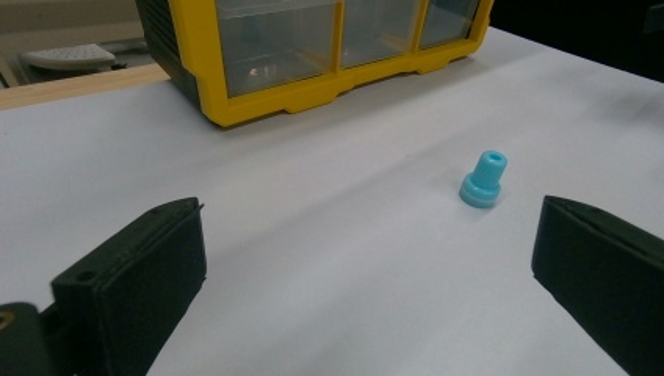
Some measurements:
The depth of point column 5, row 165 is 240 mm.
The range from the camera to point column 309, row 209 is 232 mm.
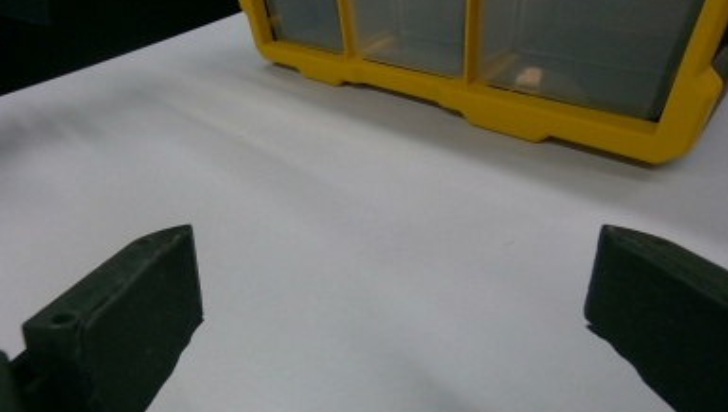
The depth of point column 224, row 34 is 581 mm.
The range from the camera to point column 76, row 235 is 254 mm.
